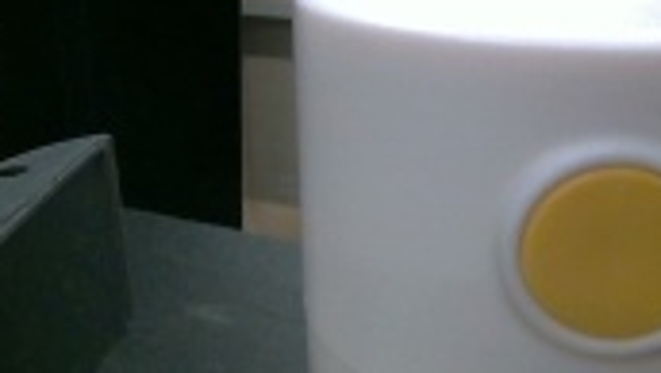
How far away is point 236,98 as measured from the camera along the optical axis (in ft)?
4.949

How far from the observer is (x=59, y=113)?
158.8 cm

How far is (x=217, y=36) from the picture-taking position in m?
1.448

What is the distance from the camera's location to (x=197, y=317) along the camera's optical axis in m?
0.295

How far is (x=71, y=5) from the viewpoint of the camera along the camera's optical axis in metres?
1.480

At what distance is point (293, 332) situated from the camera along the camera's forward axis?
0.930ft

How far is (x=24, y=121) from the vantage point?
1524mm

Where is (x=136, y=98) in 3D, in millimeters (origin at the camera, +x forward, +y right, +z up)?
(1549, -341, 161)

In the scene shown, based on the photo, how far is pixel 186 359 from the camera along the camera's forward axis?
0.886 feet

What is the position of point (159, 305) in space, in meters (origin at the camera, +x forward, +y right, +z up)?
(0.304, -0.058, -0.040)

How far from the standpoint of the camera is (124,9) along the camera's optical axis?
1.495 m
